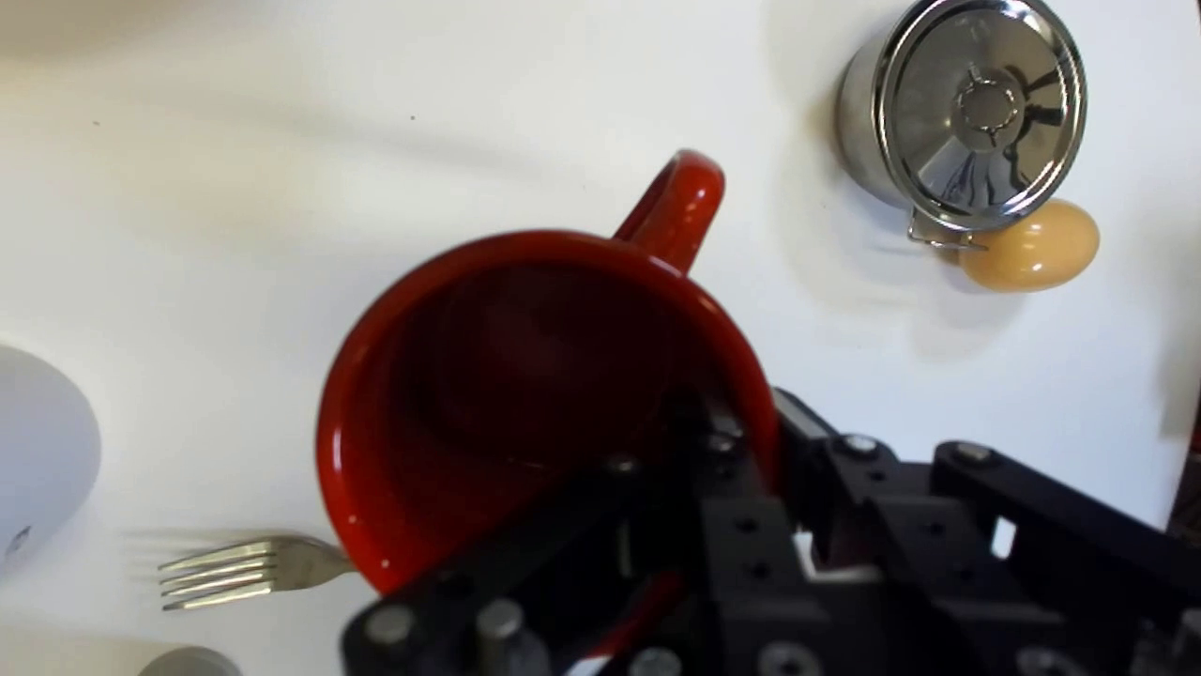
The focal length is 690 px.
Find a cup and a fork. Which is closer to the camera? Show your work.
Cup: at (514, 358), depth: about 18.6 cm
Fork: at (281, 561), depth: about 29.3 cm
Compare the depths: 18.6 < 29.3
Closer to the camera: cup
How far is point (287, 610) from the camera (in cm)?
29.9
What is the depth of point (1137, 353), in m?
0.378
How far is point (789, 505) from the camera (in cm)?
12.8
